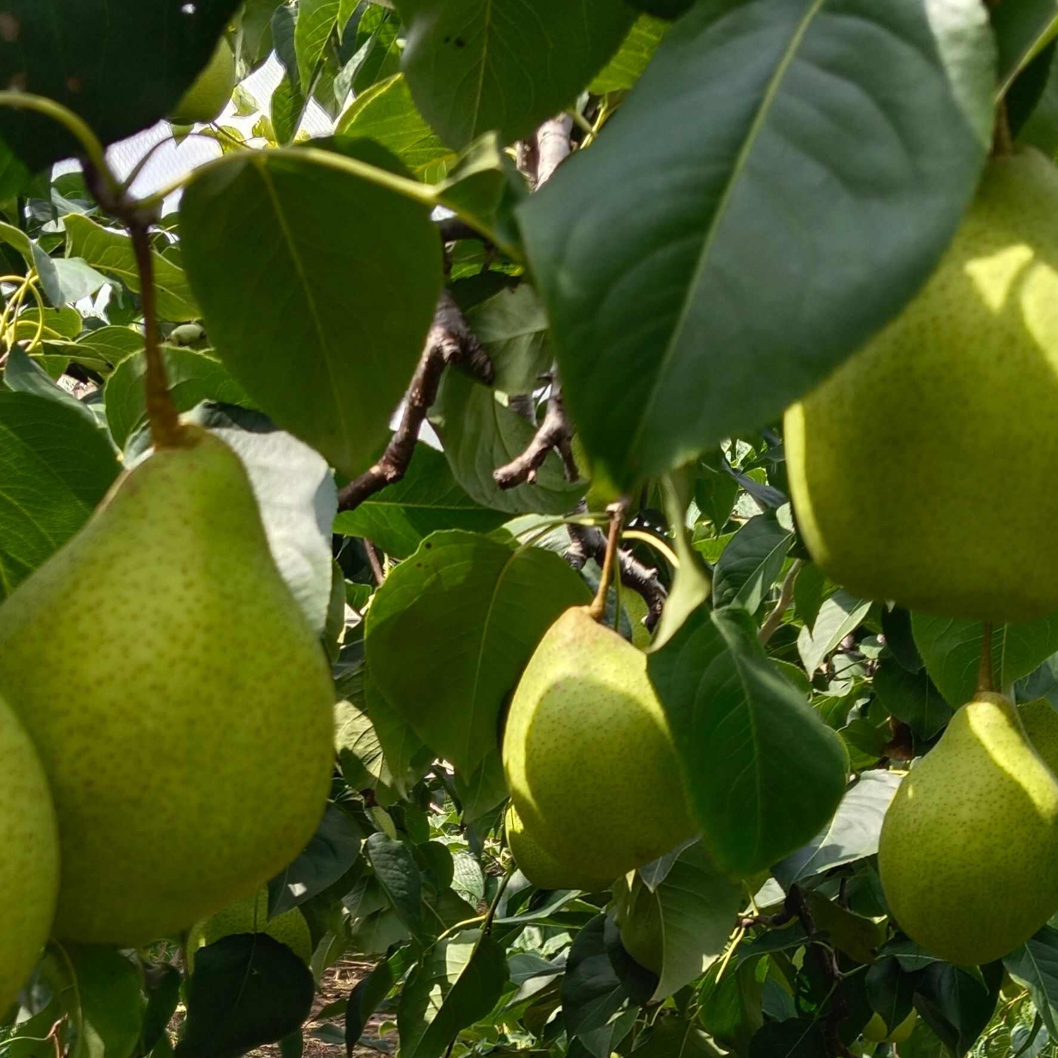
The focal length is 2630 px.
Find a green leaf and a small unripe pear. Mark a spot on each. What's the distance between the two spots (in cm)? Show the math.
Green leaf: at (751, 190), depth ≈ 42.9 cm
Small unripe pear: at (977, 840), depth ≈ 82.2 cm
Difference across the image ≈ 16.7 cm
Depth difference = 82.2 - 42.9 = 39.3 cm
Distance = √(difference across the image² + depth difference²) = √(16.7² + 39.3²) = 42.7 cm
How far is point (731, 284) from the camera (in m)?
0.42
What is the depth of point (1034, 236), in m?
0.48
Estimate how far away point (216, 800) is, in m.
0.48
